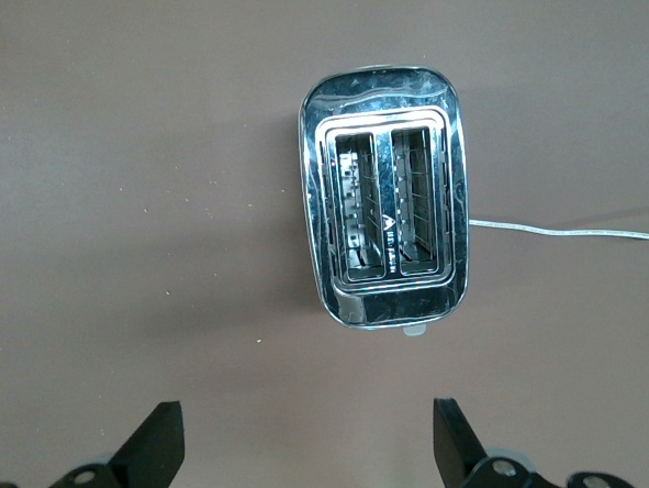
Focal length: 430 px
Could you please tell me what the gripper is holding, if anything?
Nothing

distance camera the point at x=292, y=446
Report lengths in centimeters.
roughly 64.4 centimetres

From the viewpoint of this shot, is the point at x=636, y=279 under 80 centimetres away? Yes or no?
yes

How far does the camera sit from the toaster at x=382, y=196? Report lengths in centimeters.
roughly 40.5 centimetres

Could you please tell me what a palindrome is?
A palindrome is a word or phrase that reads the same forwards and backwards.

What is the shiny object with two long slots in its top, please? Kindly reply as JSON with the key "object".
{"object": "toaster"}

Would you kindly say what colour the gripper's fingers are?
The gripper's fingers are black.

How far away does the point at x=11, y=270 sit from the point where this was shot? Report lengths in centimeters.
roughly 59.6 centimetres

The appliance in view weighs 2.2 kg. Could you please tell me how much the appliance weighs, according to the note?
2.2 kg

